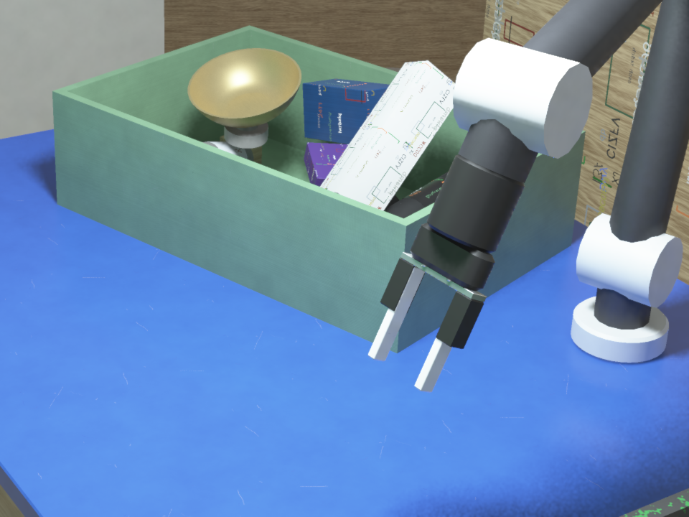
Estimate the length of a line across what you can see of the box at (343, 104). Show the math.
Physical size ≈ 8.8 cm
Edges: (339, 142), (346, 79)
Size in the image = √((346 − 339)² + (142 − 79)²) = 63 px
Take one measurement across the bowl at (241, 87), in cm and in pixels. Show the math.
Physical size ≈ 15.5 cm
Edges: (188, 87), (298, 87)
Size in the image = 298 − 188 = 110 px
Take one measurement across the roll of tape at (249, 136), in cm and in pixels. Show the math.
Physical size ≈ 5.9 cm
Edges: (225, 138), (267, 135)
Size in the image = √((267 − 225)² + (138 − 135)²) = 42 px
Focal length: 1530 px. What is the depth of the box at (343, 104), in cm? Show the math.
Distance = focal length × physical size ÷ size in the image = 1530 × 8.8 ÷ 63 = 213.7 cm
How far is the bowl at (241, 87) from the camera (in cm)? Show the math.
Distance = focal length × physical size ÷ size in the image = 1530 × 15.5 ÷ 110 = 215.6 cm
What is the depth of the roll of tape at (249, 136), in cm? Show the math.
Distance = focal length × physical size ÷ size in the image = 1530 × 5.9 ÷ 42 = 214.9 cm
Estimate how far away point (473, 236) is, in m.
1.391
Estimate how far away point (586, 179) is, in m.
2.688
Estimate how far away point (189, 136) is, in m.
2.317
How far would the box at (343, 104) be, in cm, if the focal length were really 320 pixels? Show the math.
Distance = focal length × physical size ÷ size in the image = 320 × 8.8 ÷ 63 = 44.7 cm
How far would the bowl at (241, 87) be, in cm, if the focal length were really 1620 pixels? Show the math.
Distance = focal length × physical size ÷ size in the image = 1620 × 15.5 ÷ 110 = 228.3 cm
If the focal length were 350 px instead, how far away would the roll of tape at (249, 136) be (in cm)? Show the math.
Distance = focal length × physical size ÷ size in the image = 350 × 5.9 ÷ 42 = 49.2 cm
